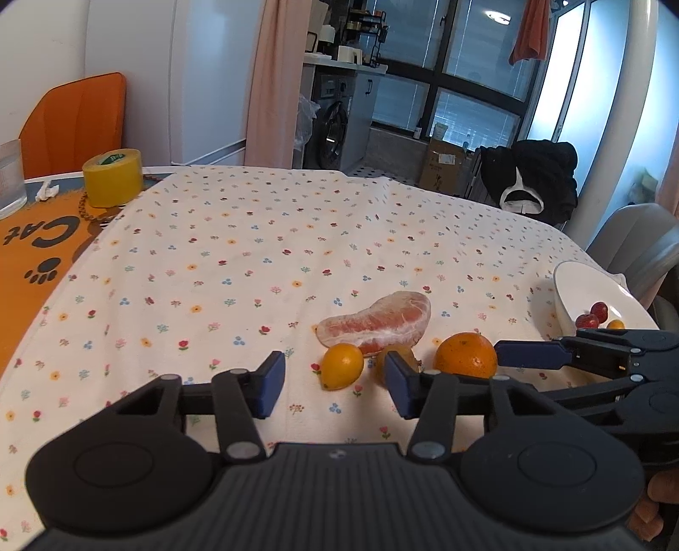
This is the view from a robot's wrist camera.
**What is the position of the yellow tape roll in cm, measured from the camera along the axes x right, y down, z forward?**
(-25.5, -11.9, 28.4)

